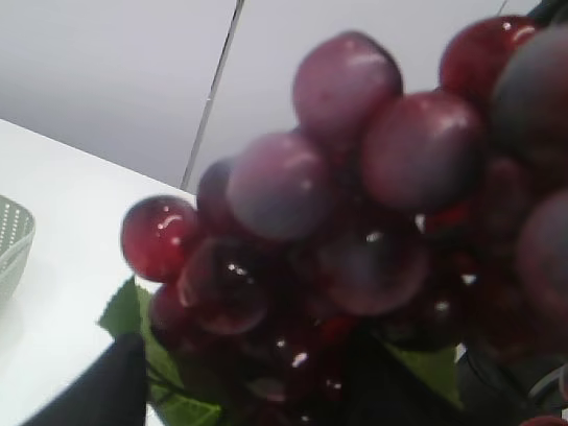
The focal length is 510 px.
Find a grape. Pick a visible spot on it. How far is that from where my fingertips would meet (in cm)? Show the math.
Where the fingertips would meet: pixel (245, 385), depth ≈ 12.0 cm
Grape: pixel (423, 156), depth ≈ 8.0 cm
Ahead = object depth - fingertip depth = 8.0 - 12.0 = -4.0 cm
Right of the fingertips ≈ 2.7 cm
Down from the fingertips ≈ -4.7 cm
Distance = √(ahead² + right² + down²) = √((-4.0)² + 2.7² + (-4.7)²) = 6.7 cm
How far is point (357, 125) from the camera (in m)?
0.086
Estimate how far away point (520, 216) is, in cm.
8.2
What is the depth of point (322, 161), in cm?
8.7
